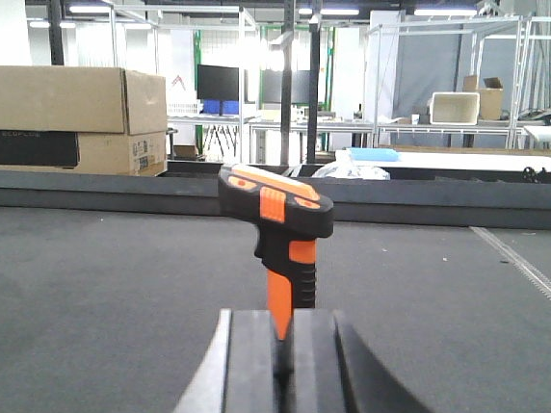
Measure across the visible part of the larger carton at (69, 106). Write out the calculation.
Physical span ≈ 13.0 cm
Opposite edges: (69, 131), (70, 67)
Span in the image = √((70 - 69)² + (131 - 67)²) = 64 px
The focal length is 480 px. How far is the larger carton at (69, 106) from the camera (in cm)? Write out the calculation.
Distance from the camera = focal length · physical span / span in the image = 480 · 13.0 / 64 = 97.5 cm
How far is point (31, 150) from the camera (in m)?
1.046
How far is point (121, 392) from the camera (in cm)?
41.0
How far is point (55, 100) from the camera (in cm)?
100.4
